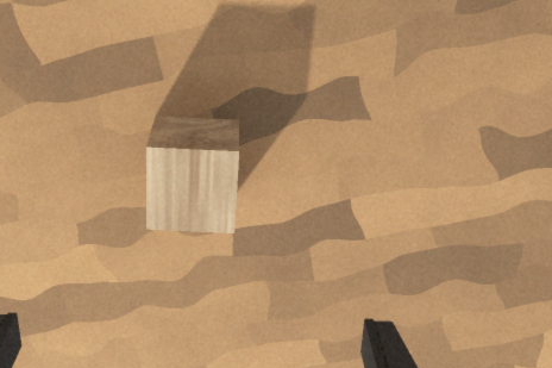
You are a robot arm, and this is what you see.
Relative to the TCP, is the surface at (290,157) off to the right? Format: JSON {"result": true}
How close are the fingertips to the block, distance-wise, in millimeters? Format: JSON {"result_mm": 74}
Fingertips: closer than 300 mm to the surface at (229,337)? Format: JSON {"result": true}
